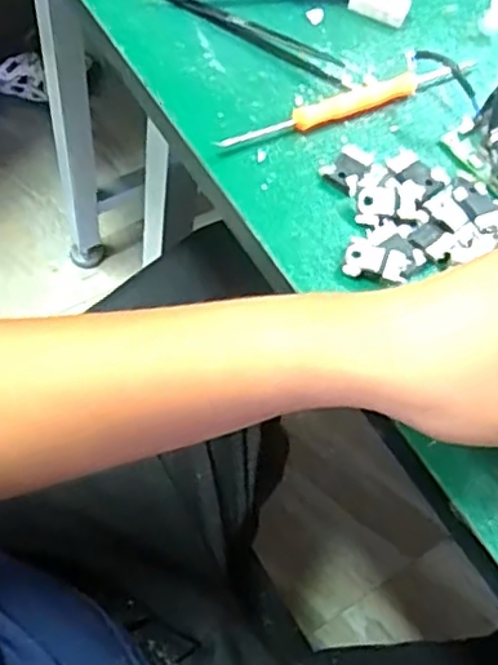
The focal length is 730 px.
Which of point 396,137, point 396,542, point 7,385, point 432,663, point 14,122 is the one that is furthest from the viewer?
point 14,122

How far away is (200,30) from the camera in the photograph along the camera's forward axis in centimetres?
41.4

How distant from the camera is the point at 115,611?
456 mm

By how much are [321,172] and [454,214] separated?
7.0cm

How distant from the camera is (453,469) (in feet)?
1.019

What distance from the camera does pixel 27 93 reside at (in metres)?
1.358

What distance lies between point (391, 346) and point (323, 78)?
22.1cm

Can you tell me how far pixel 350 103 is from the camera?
1.293 feet

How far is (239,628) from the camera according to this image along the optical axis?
45.2 centimetres

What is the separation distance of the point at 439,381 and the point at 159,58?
0.260 metres

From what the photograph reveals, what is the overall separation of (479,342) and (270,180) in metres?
0.163

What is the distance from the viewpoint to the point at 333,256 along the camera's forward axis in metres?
0.353

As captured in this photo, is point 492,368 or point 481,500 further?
point 481,500

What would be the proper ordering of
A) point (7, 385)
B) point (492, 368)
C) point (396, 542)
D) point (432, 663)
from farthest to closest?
point (396, 542)
point (432, 663)
point (7, 385)
point (492, 368)

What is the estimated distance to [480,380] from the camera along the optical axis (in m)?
0.245

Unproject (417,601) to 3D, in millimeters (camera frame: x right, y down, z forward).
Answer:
(234, 372, 1023)

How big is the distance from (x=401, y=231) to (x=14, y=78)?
1.169 metres

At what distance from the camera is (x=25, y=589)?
422mm

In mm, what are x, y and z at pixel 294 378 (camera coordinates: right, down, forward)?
(16, 16, 259)

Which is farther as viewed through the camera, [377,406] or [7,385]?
[7,385]

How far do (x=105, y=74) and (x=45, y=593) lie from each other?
48.67 inches

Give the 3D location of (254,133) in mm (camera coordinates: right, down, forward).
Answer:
(3, -104, 380)

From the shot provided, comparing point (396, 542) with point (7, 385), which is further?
point (396, 542)
